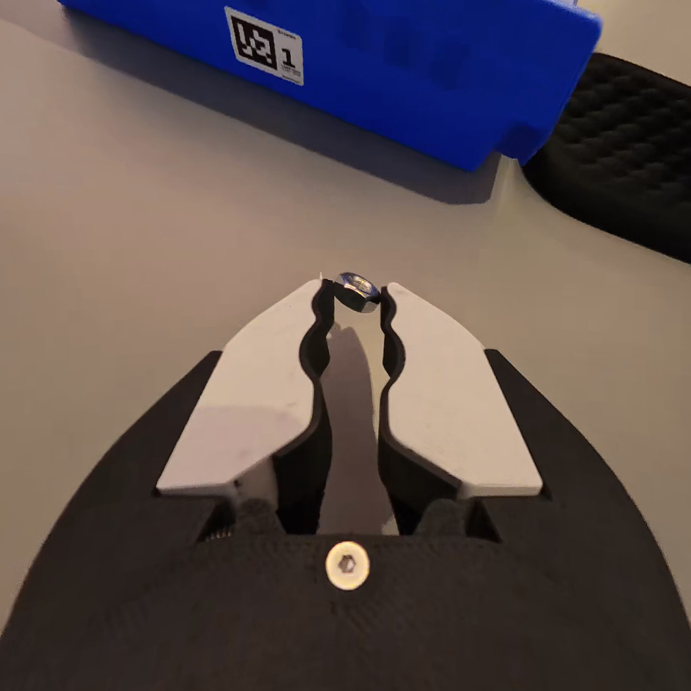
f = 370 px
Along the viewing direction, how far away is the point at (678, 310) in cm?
21.5
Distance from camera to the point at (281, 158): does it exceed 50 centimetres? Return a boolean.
False
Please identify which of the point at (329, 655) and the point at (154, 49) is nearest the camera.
point at (329, 655)
